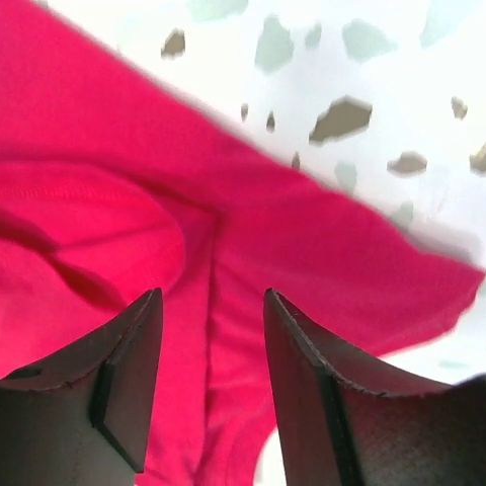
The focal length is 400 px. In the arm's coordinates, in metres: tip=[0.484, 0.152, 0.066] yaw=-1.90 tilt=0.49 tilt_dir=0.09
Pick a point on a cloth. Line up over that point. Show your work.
Cloth: pixel (56, 189)
Where the gripper would land: (231, 252)
Offset right in the image ~ -0.086 m
Offset up in the image ~ 0.026 m
Image right, in the arm's axes = (cos(yaw), sin(yaw)) = (cos(-1.90), sin(-1.90)) = (-0.323, -0.946)
Image up, in the arm's axes = (-sin(yaw), cos(yaw)) = (0.946, -0.323)
Move = offset right * image right + offset up * image up = -0.086 * (-0.323, -0.946) + 0.026 * (0.946, -0.323) = (0.052, 0.073) m
Goal = tip + move = (0.484, 0.152) + (0.052, 0.073) = (0.536, 0.225) m
Distance to move = sqrt(0.052**2 + 0.073**2) = 0.090 m
Lined up already (within 0.02 m)? 0.090 >= 0.02, so no
